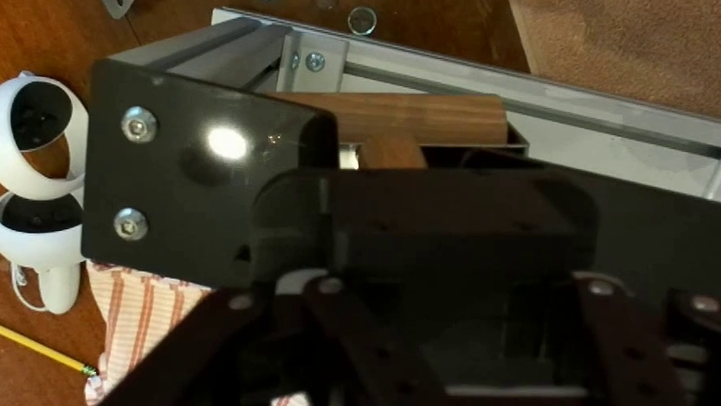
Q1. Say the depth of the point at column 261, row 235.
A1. The range from the camera to the point at column 261, row 235 is 17.6 centimeters.

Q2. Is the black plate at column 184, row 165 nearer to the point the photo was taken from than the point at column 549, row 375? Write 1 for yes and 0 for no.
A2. 0

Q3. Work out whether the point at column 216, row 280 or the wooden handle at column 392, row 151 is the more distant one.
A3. Of the point at column 216, row 280 and the wooden handle at column 392, row 151, the camera is farther from the point at column 216, row 280.

